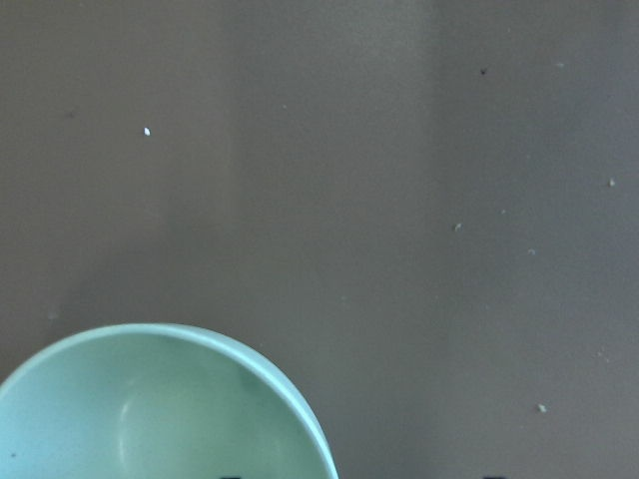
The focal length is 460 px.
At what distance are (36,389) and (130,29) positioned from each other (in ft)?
0.519

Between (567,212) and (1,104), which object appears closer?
(567,212)

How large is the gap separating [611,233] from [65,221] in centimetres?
24.2

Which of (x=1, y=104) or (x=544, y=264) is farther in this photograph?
(x=1, y=104)

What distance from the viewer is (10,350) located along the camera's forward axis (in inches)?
8.62

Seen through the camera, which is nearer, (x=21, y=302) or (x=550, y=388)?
(x=550, y=388)

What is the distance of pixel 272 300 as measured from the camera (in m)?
0.207

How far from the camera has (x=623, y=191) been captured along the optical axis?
192mm

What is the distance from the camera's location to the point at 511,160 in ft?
0.643

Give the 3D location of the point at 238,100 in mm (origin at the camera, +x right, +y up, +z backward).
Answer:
(-37, 62, -206)

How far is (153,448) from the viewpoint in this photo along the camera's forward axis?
0.684 ft

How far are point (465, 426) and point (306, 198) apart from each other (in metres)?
0.122

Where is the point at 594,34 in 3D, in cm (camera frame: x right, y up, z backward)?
(11.4, 8.5, -19.2)

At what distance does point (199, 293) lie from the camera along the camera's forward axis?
0.689 feet

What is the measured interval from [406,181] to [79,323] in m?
0.164

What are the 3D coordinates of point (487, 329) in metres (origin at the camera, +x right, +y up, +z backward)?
(0.072, -0.040, -0.199)

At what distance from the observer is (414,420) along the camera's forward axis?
20.2 cm

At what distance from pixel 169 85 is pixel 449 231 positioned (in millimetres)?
141

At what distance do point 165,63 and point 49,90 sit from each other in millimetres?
57

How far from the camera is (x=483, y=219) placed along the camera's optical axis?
198 mm

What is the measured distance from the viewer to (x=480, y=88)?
19.7cm
